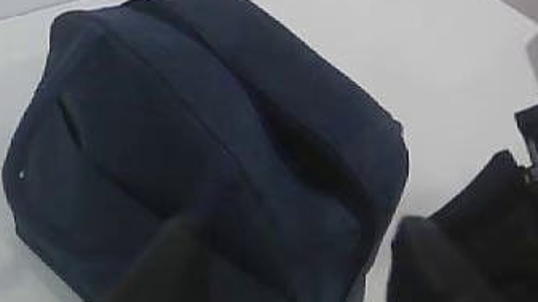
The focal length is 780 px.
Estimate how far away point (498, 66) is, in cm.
82.9
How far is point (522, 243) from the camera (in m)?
0.385
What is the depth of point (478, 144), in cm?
71.7
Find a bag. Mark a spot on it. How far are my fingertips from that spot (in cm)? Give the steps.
Where the fingertips would meet: pixel (302, 299), depth ≈ 12.0 cm
Bag: pixel (205, 127), depth ≈ 38.7 cm
Ahead = object depth - fingertip depth = 38.7 - 12.0 = 26.7 cm
Right of the fingertips ≈ -4.2 cm
Down from the fingertips ≈ -0.6 cm
Total distance = sqrt(ahead^2 + right^2 + down^2) = sqrt(26.7^2 + (-4.2)^2 + (-0.6)^2) = 27.0 cm
